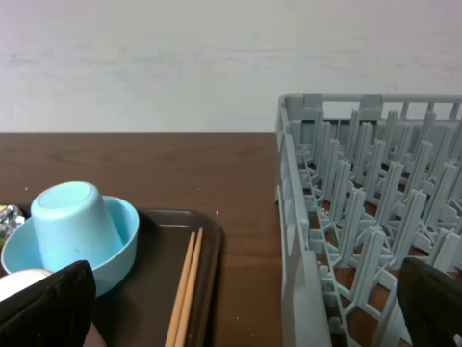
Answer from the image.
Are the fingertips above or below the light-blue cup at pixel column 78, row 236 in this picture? Below.
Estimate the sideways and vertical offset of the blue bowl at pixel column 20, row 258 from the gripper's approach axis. Left: 7.8in, then down: 4.6in.
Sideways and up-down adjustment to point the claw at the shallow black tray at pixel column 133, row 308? Left: 3.7in, then down: 6.1in.
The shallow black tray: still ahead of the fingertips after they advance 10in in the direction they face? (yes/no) No.
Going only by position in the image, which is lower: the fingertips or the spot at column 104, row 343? The spot at column 104, row 343.
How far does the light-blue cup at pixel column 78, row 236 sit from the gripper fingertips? 8.7in.
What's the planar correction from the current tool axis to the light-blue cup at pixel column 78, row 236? Left: 5.4in, then down: 3.5in.
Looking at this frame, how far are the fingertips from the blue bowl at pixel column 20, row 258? 10.8in.
